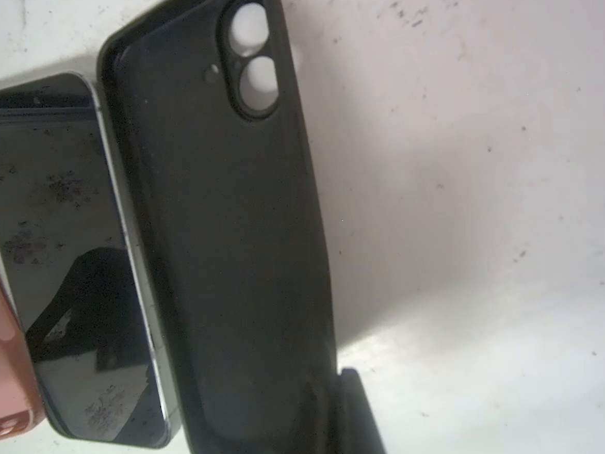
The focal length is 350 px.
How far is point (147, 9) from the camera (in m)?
0.122
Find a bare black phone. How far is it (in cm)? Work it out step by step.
Location: (68, 267)
Edge pixels: (23, 83), (120, 443)
Apparent span = sqrt((120 - 23)^2 + (443 - 83)^2) = 373 px
Actual span ≈ 15.3 cm
Depth = focal length * actual span / apparent span = 350 * 15.3 / 373 = 14.4 cm
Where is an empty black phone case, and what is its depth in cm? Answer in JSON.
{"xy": [213, 230], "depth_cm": 12.9}
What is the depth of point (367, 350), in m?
0.126
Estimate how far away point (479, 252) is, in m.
0.111
